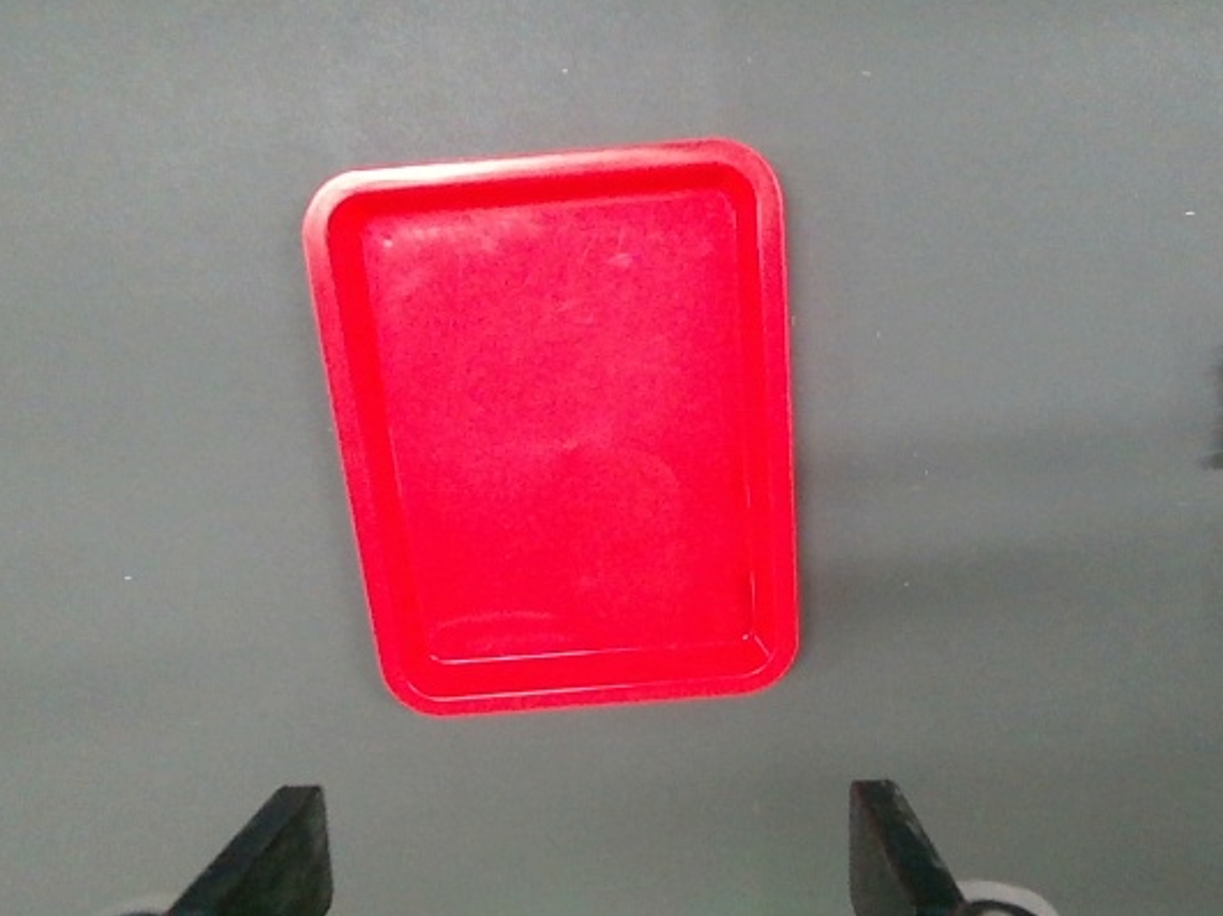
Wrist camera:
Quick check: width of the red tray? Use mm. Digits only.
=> 265
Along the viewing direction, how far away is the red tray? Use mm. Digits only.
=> 537
